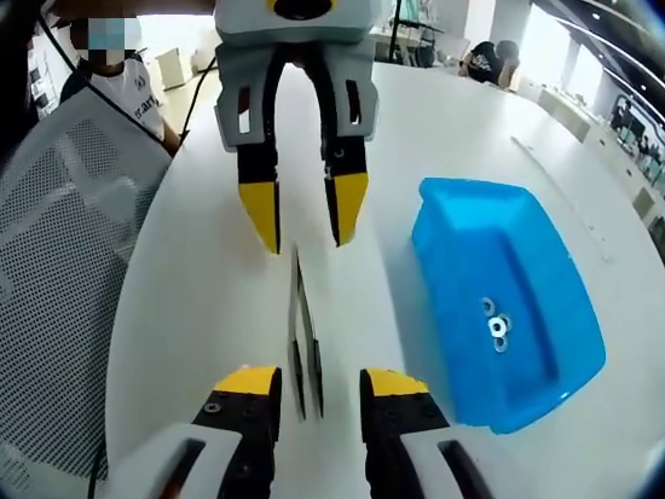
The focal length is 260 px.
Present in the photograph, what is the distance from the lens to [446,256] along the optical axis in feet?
0.478

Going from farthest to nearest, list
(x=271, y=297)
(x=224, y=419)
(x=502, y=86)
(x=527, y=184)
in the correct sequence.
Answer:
(x=502, y=86)
(x=527, y=184)
(x=271, y=297)
(x=224, y=419)

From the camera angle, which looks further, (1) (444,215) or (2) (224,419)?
(1) (444,215)

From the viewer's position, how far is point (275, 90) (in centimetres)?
12.1

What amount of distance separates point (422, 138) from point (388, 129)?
0.048 meters

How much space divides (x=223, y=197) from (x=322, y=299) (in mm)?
140

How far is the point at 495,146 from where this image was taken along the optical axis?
33.3cm

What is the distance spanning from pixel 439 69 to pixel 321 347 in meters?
2.558

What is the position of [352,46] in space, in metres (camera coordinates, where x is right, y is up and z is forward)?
(0.012, 0.111, 0.107)

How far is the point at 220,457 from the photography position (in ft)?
0.145

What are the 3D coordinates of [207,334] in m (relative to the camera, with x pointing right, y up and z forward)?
(-0.082, -0.056, 0.148)

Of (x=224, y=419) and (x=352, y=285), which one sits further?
(x=352, y=285)

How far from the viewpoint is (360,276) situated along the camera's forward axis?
0.181 m

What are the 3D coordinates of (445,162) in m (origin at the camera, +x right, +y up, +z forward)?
(0.140, 0.107, 0.281)

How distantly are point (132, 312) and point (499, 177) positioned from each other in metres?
0.425

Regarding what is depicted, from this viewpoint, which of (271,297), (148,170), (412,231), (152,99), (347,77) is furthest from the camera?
(152,99)

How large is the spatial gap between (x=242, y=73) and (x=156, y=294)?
0.543 feet

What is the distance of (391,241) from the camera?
20.2 centimetres

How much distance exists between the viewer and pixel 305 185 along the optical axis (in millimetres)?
238

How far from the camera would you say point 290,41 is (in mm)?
100

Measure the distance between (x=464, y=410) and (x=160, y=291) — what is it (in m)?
0.226

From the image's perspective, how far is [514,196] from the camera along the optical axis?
0.595 ft

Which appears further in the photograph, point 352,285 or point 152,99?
point 152,99
